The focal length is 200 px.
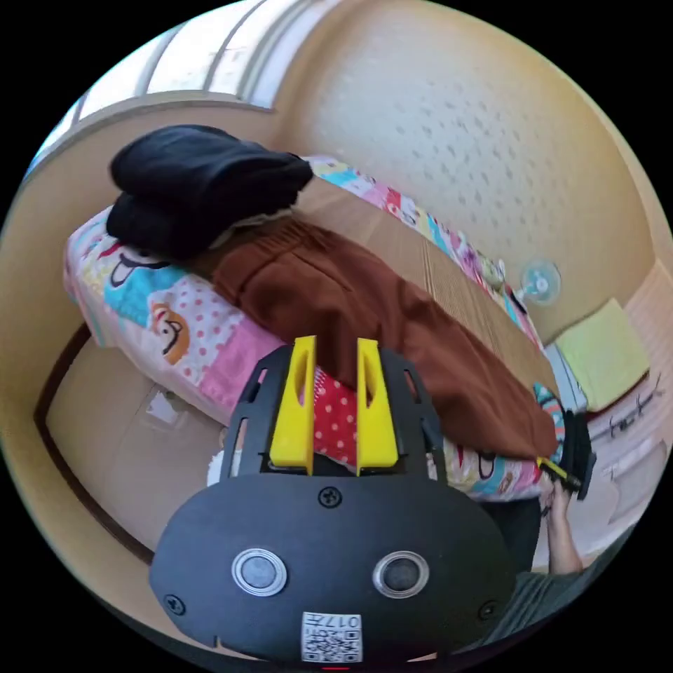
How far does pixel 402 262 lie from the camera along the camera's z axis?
556 mm

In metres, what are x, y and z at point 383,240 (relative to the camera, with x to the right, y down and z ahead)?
(0.150, -0.342, 0.595)

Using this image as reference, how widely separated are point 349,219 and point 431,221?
1.065m

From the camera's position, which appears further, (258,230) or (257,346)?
(258,230)

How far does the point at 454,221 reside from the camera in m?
1.334

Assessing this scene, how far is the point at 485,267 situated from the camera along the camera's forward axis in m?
1.085

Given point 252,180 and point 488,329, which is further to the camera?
point 488,329

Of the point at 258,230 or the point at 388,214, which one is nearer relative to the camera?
the point at 258,230

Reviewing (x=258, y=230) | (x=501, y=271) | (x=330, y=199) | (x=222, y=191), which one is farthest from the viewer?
(x=501, y=271)

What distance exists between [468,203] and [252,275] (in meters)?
1.853

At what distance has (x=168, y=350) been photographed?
180mm

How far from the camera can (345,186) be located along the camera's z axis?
84.9cm

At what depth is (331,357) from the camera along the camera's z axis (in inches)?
10.38

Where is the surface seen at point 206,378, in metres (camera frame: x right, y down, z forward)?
(-0.149, 0.040, 0.192)

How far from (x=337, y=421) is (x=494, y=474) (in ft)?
1.345

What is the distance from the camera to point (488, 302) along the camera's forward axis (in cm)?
87.7

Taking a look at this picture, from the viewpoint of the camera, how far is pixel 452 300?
0.599 m

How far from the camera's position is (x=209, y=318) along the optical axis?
0.712ft

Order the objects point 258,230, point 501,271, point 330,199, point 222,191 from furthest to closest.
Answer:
point 501,271
point 330,199
point 258,230
point 222,191

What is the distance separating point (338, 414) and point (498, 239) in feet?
6.683

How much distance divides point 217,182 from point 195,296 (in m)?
0.146

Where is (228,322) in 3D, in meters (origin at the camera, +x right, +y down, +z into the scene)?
(-0.138, -0.027, 0.227)

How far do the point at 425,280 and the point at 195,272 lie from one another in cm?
59.1
